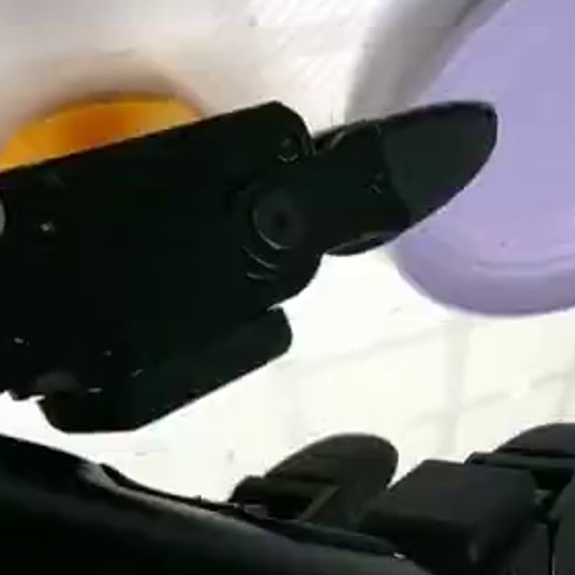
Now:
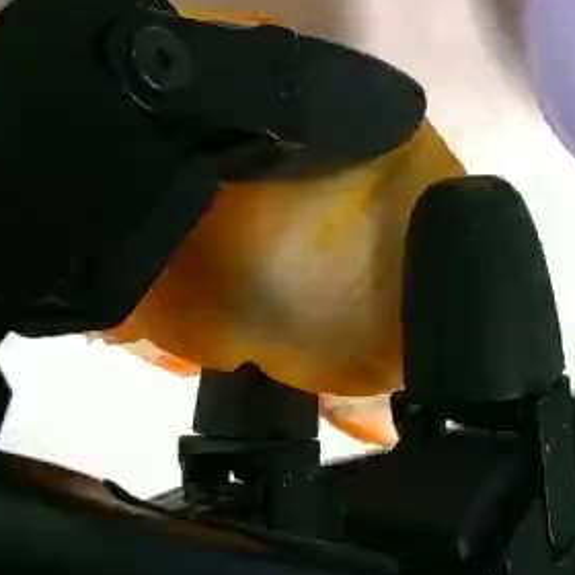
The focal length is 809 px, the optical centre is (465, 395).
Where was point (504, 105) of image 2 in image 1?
[364, 263]
